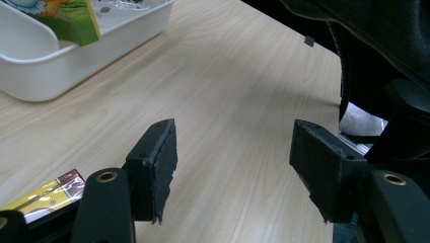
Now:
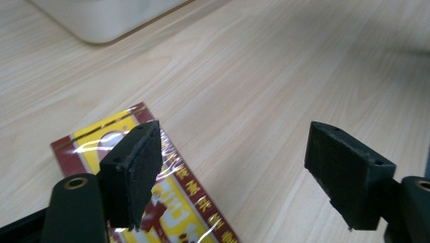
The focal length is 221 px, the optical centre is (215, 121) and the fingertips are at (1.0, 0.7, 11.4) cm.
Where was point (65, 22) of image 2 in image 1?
out of view
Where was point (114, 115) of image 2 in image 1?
[43, 186]
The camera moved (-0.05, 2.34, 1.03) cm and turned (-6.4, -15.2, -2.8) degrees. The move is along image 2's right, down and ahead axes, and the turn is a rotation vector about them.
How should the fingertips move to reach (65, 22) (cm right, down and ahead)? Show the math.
In image 1: out of view, so can't triangulate
Estimated depth: about 19.0 cm
Right of the camera = (x - centre x) * depth / focal length = (65 - 215) * 19.0 / 221 = -12.9 cm
Down from the camera = (y - centre y) * depth / focal length = (22 - 121) * 19.0 / 221 = -8.5 cm
Offset = (right, down, depth) - fingertips = (-12.9, -8.5, 19.0) - (1.0, 0.7, 11.4) = (-13.9, -9.2, 7.6) cm
Between the fingers? no
